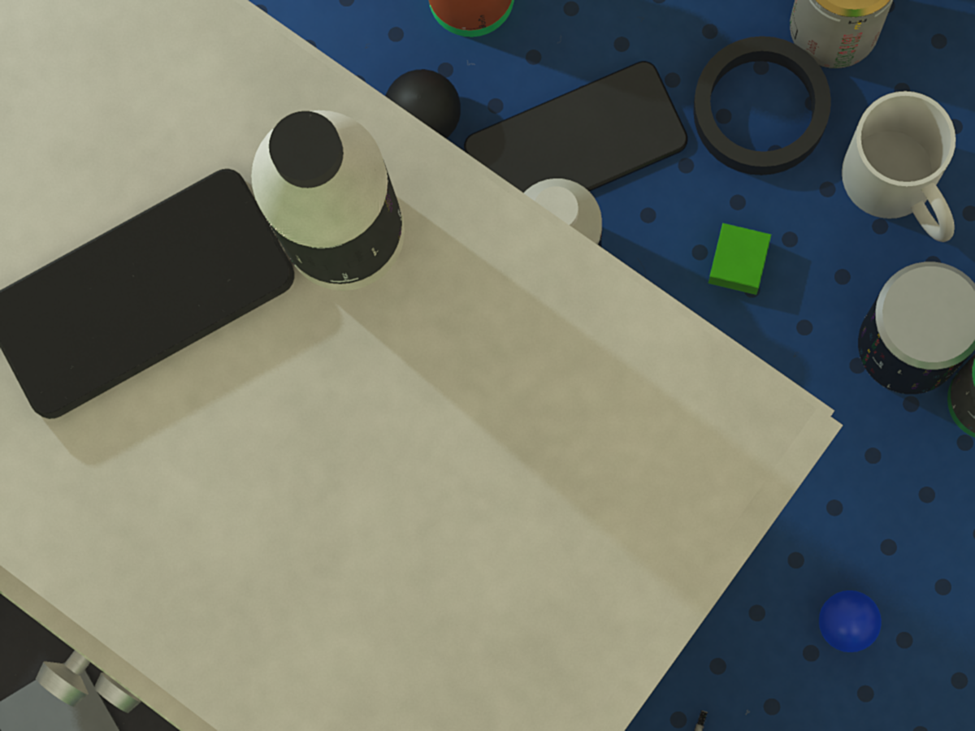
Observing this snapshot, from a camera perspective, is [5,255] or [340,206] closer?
[340,206]

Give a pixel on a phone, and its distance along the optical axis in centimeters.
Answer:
(140,293), 106.1 centimeters

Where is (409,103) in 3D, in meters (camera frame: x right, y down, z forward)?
(-0.056, -0.188, 1.584)

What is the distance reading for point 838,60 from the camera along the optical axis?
1.609 m

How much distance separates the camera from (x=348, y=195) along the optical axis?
0.948 meters

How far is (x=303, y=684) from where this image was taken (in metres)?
1.032

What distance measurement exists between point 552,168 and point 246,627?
0.660 m

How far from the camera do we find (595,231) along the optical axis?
1522 millimetres

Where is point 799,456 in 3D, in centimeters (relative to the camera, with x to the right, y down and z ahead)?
(14.7, 4.3, 104.0)

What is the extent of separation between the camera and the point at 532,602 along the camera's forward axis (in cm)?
103.4

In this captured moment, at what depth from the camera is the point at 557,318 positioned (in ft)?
3.469

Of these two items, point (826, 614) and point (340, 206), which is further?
point (826, 614)

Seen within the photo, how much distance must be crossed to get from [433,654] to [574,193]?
0.552m

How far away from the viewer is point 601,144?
63.84 inches

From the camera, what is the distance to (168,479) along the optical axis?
105.2 cm

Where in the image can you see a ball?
(850, 621)

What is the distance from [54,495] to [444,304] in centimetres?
20.8

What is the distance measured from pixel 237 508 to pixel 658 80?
2.257 ft

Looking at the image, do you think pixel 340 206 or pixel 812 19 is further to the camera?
pixel 812 19
